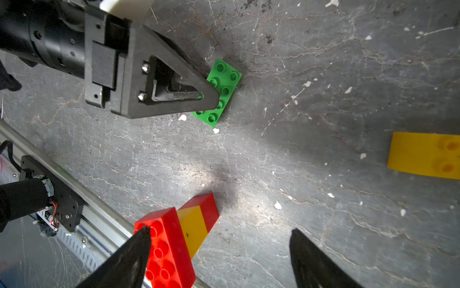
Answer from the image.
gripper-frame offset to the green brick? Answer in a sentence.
It's 1mm right, 70mm up and 128mm forward.
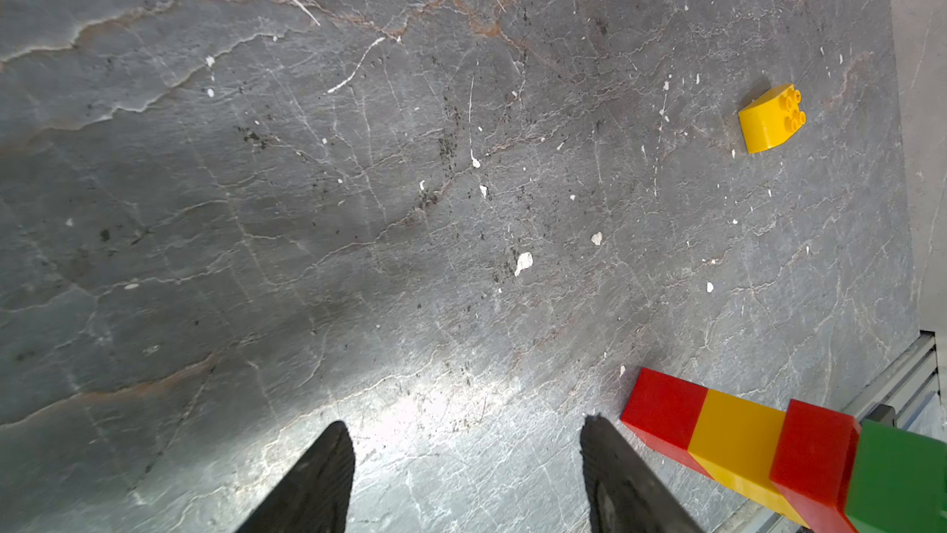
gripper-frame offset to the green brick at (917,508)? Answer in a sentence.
It's 126mm right, 25mm down and 0mm forward.
